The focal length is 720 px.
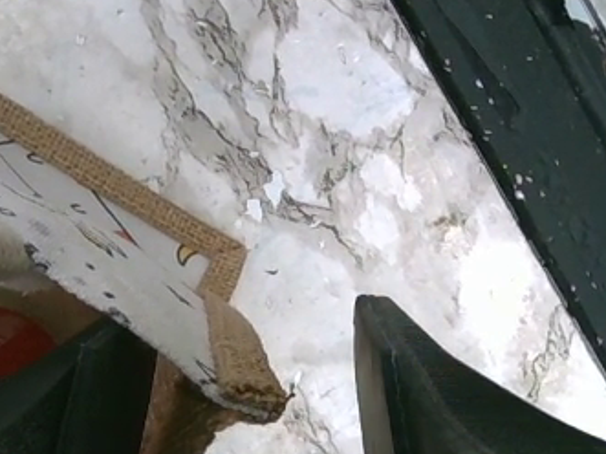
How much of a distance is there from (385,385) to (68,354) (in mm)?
47

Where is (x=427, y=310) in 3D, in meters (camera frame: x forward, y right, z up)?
(0.280, 0.048, -0.032)

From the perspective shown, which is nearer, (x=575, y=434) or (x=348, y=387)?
(x=575, y=434)

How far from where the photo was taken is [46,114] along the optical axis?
0.258 metres

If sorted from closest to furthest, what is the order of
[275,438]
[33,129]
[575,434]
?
[575,434], [33,129], [275,438]

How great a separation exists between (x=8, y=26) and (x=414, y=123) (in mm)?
152

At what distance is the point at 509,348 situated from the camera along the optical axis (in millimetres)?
285

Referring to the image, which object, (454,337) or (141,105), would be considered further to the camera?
(454,337)

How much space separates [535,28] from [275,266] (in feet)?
0.440

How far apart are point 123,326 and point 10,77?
0.166m

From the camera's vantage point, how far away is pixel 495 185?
0.913 feet

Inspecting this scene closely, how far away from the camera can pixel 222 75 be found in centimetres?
26.3

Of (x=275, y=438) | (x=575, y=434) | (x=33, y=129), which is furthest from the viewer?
(x=275, y=438)

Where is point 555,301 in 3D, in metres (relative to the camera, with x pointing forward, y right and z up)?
(0.285, 0.100, -0.029)

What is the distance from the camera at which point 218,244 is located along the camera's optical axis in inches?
10.50

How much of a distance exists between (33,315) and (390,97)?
0.507 feet

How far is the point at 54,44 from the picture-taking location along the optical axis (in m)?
0.255

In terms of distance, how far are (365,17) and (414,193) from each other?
2.69 inches

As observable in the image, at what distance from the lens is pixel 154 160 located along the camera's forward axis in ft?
0.864

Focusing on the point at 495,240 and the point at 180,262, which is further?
the point at 495,240

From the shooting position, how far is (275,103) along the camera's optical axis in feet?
0.873

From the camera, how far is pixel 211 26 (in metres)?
0.261

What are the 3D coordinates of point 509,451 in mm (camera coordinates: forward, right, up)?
(71, 20, -22)
